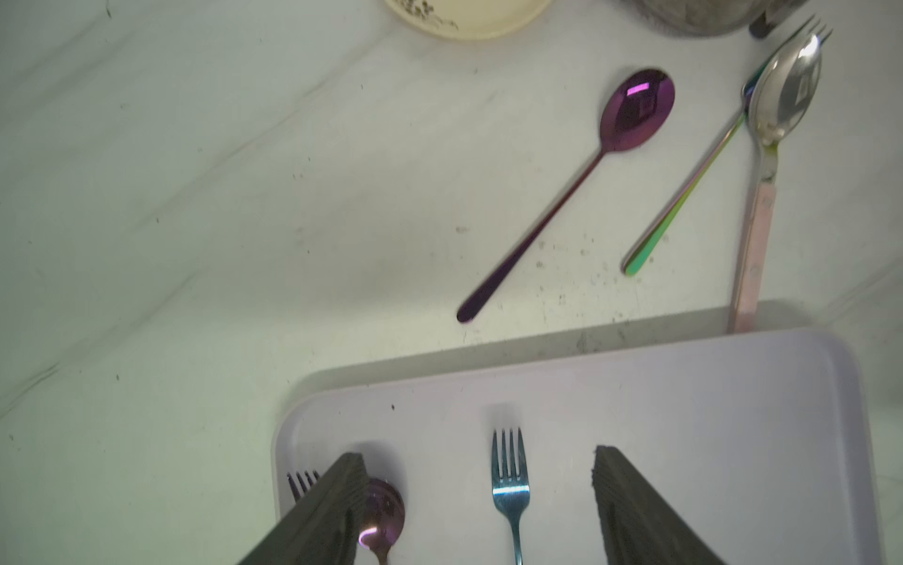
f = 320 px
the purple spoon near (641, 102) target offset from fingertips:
Right: 12.2 centimetres / up: 9.2 centimetres / forward: 17.6 centimetres.
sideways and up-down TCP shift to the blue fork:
Right: 3.2 centimetres / down: 10.6 centimetres.
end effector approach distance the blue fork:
6.3 centimetres.
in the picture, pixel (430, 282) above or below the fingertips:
Above.
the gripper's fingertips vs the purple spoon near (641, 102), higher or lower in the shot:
Lower.
